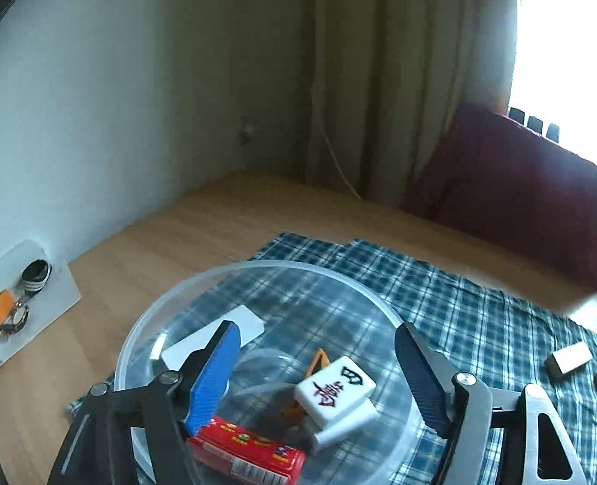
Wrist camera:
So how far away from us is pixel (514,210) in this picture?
Estimated at 40.6 centimeters.
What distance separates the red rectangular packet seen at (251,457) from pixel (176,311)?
It's about 13.2 centimeters.
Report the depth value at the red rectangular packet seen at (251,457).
The camera is 11.0 centimeters from the red rectangular packet seen at (251,457).
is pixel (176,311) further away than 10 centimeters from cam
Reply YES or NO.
YES
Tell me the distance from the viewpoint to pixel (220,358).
Close to 8.8 centimeters.
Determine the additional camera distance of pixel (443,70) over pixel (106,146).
11.7 centimeters farther.
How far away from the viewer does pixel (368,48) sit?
51.0 centimeters.
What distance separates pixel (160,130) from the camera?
Roughly 39.0 centimeters from the viewpoint.
